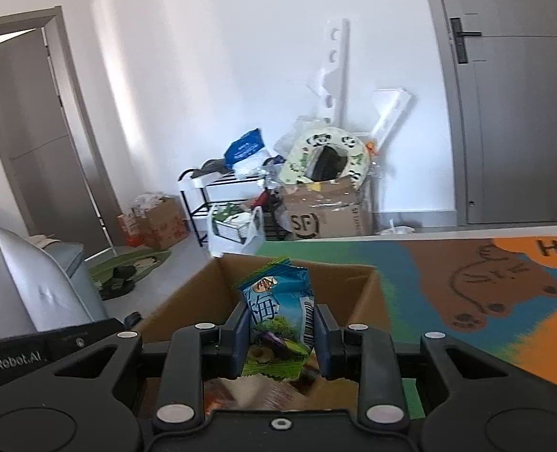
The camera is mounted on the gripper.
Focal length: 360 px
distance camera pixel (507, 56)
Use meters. Roughly 1.348 m
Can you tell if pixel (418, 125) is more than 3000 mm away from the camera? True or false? False
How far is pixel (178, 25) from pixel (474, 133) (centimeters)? Roughly 185.6 cm
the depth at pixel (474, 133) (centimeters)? Roughly 160.3 cm
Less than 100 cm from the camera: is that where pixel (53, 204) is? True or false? False
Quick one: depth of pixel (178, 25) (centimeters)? Roughly 195.0 cm
